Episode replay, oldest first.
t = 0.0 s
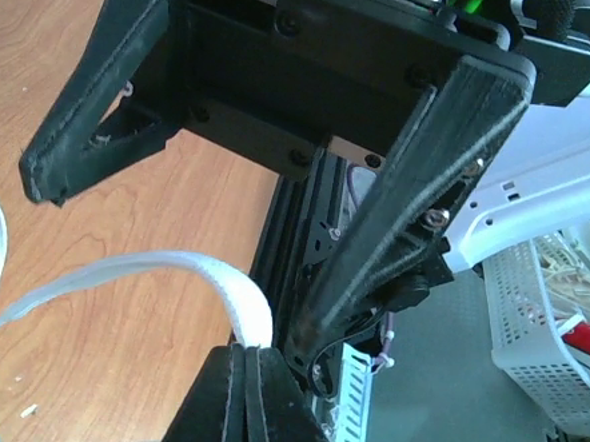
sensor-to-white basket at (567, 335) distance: 752 millimetres
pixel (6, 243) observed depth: 328 millimetres
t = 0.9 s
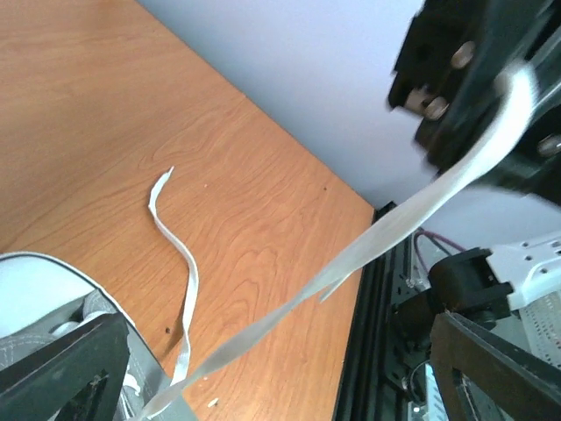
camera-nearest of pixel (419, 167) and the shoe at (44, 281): The shoe at (44, 281)
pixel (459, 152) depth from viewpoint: 87 millimetres
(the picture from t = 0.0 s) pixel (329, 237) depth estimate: 602 millimetres
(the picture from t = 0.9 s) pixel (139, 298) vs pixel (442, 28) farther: Pixel (139, 298)
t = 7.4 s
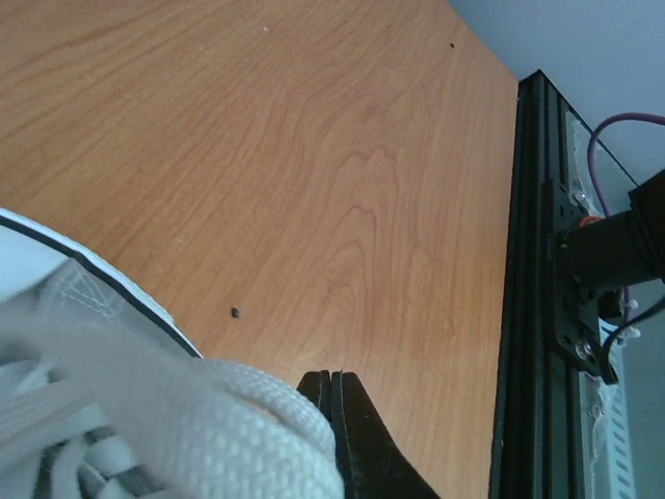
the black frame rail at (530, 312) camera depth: 324 millimetres
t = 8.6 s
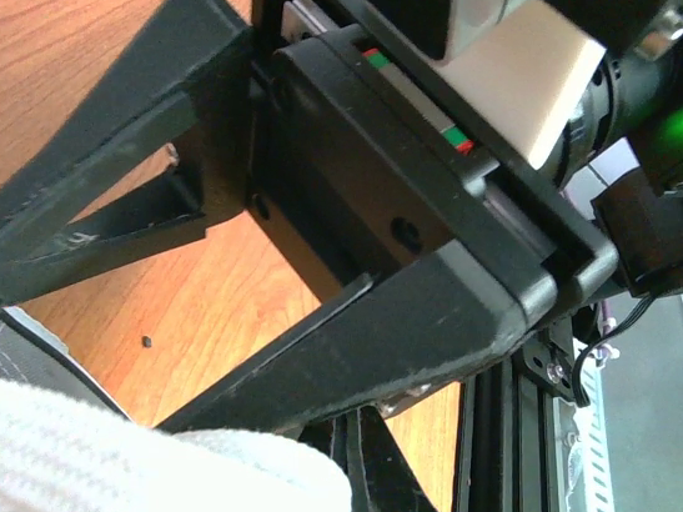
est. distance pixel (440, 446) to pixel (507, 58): 240 millimetres
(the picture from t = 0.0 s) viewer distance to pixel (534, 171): 427 millimetres
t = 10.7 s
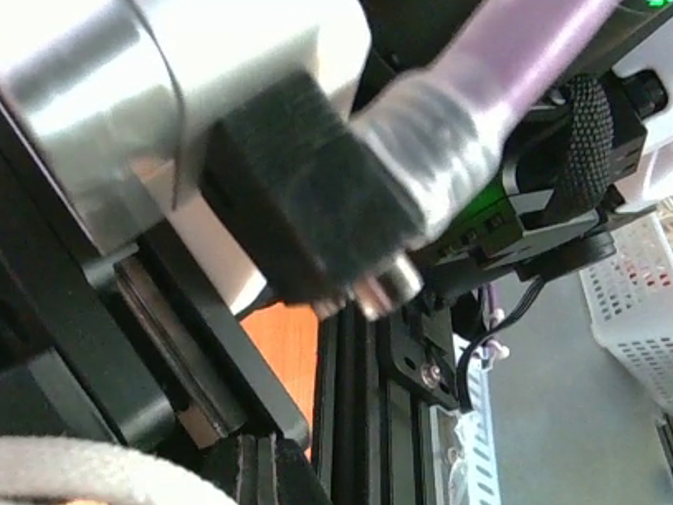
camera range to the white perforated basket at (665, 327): 692 millimetres
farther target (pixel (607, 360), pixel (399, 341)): Pixel (607, 360)
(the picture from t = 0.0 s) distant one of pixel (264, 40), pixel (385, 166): Pixel (264, 40)
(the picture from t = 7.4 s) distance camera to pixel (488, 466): 242 millimetres
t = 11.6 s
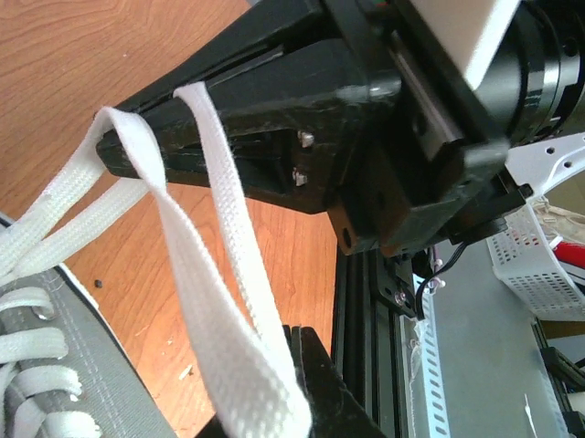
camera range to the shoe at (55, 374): 118 millimetres
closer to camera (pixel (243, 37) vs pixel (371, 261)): Pixel (243, 37)
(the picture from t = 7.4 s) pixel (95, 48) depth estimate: 192 millimetres
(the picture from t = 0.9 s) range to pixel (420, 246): 683 millimetres
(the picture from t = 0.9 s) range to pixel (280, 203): 500 millimetres
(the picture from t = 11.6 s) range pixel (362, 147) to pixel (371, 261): 293 millimetres
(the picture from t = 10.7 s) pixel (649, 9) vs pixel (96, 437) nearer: Pixel (96, 437)
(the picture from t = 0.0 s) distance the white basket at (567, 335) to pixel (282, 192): 454 millimetres
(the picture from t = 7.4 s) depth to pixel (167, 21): 223 millimetres
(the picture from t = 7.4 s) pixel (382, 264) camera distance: 251 millimetres
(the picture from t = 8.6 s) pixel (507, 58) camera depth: 80 millimetres
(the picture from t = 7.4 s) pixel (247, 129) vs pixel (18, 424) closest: Pixel (18, 424)
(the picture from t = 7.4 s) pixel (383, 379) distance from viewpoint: 220 millimetres
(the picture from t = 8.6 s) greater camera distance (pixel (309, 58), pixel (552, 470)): Pixel (552, 470)
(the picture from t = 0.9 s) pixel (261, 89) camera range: 701 millimetres
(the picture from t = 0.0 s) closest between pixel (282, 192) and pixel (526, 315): Pixel (282, 192)
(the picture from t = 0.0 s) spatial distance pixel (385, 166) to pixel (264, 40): 60 millimetres
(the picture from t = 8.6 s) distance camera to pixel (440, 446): 273 millimetres
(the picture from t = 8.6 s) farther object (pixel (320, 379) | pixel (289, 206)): Pixel (289, 206)
